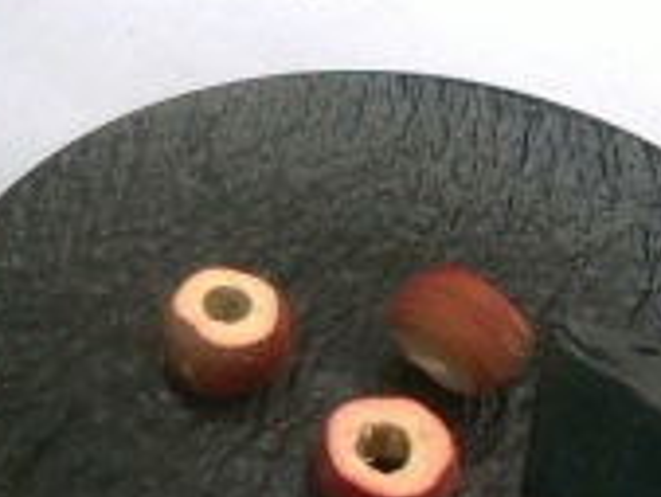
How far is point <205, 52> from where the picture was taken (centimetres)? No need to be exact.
The camera is 33 centimetres from point <205, 52>.
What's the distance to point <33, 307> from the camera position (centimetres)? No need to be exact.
Depth: 21 centimetres.
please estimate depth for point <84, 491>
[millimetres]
Depth: 173 millimetres.
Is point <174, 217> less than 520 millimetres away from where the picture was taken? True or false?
True.
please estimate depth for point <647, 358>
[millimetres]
The depth is 95 millimetres.
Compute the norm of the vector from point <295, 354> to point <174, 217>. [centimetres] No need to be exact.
Estimated: 6 centimetres.
